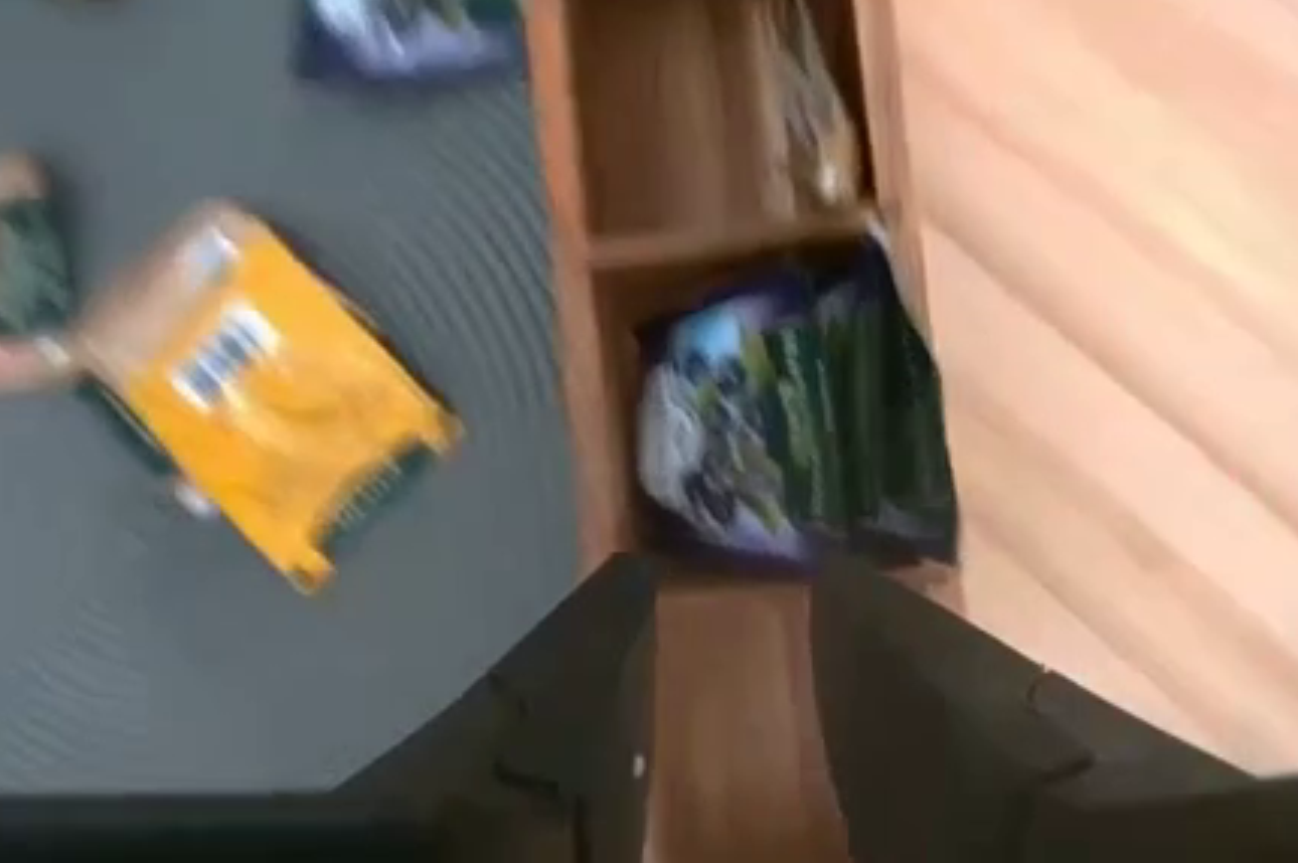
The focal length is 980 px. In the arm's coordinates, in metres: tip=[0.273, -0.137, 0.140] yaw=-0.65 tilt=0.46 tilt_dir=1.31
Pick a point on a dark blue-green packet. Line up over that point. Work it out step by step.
Dark blue-green packet: at (795, 429)
Where the gripper would land: (782, 541)
Offset right in the image ≈ 0.003 m
Offset up in the image ≈ 0.022 m
Image right, in the arm's axes = (cos(yaw), sin(yaw)) = (cos(-0.65), sin(-0.65)) = (0.796, -0.605)
Image up, in the arm's axes = (-sin(yaw), cos(yaw)) = (0.605, 0.796)
Move = offset right × image right + offset up × image up = 0.003 × (0.796, -0.605) + 0.022 × (0.605, 0.796) = (0.016, 0.016) m
Goal = tip + move = (0.273, -0.137) + (0.016, 0.016) = (0.289, -0.121) m
Length of the move = √(0.016² + 0.016²) = 0.023 m
Lined up to begin with (within 0.02 m)? 0.023 ≥ 0.02, so no
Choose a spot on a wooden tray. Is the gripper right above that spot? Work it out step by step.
Wooden tray: at (741, 668)
Where the gripper would land: (782, 541)
Offset right in the image ≈ -0.011 m
Offset up in the image ≈ -0.032 m
Image right, in the arm's axes = (cos(yaw), sin(yaw)) = (cos(-0.65), sin(-0.65)) = (0.796, -0.605)
Image up, in the arm's axes = (-sin(yaw), cos(yaw)) = (0.605, 0.796)
Move = offset right × image right + offset up × image up = -0.011 × (0.796, -0.605) + (-0.032) × (0.605, 0.796) = (-0.028, -0.019) m
Goal = tip + move = (0.273, -0.137) + (-0.028, -0.019) = (0.245, -0.156) m
Length of the move = √((-0.028)² + (-0.019)²) = 0.034 m
Lined up (within 0.02 m)? 0.034 ≥ 0.02, so no
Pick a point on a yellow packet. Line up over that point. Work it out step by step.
Yellow packet: at (264, 390)
Where the gripper would land: (782, 541)
Offset right in the image ≈ -0.139 m
Offset up in the image ≈ 0.036 m
Image right, in the arm's axes = (cos(yaw), sin(yaw)) = (cos(-0.65), sin(-0.65)) = (0.796, -0.605)
Image up, in the arm's axes = (-sin(yaw), cos(yaw)) = (0.605, 0.796)
Move = offset right × image right + offset up × image up = -0.139 × (0.796, -0.605) + 0.036 × (0.605, 0.796) = (-0.089, 0.113) m
Goal = tip + move = (0.273, -0.137) + (-0.089, 0.113) = (0.184, -0.024) m
Length of the move = √((-0.089)² + 0.113²) = 0.144 m
Lined up to begin with (within 0.02 m)? 0.144 ≥ 0.02, so no
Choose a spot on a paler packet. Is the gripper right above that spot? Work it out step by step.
Paler packet: at (810, 104)
Where the gripper would land: (782, 541)
Offset right in the image ≈ 0.006 m
Offset up in the image ≈ 0.099 m
Image right, in the arm's axes = (cos(yaw), sin(yaw)) = (cos(-0.65), sin(-0.65)) = (0.796, -0.605)
Image up, in the arm's axes = (-sin(yaw), cos(yaw)) = (0.605, 0.796)
Move = offset right × image right + offset up × image up = 0.006 × (0.796, -0.605) + 0.099 × (0.605, 0.796) = (0.065, 0.075) m
Goal = tip + move = (0.273, -0.137) + (0.065, 0.075) = (0.338, -0.062) m
Length of the move = √(0.065² + 0.075²) = 0.099 m
Lined up (within 0.02 m)? 0.099 ≥ 0.02, so no
